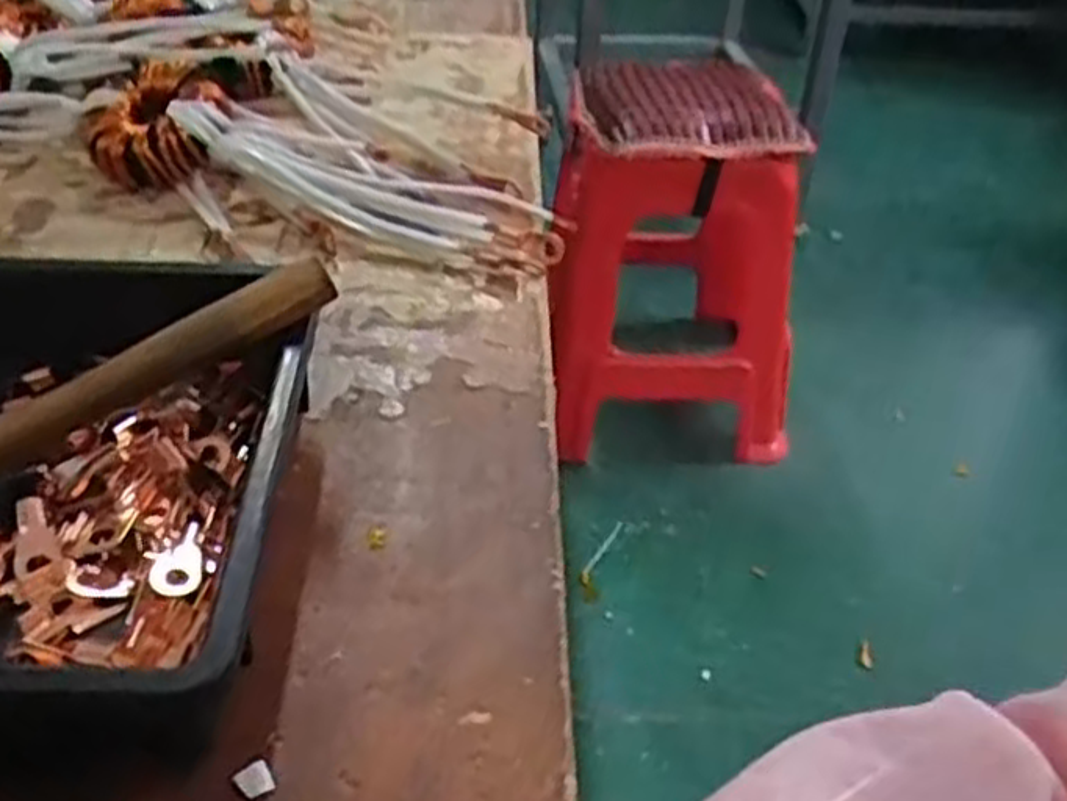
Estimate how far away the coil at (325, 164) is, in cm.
70.6
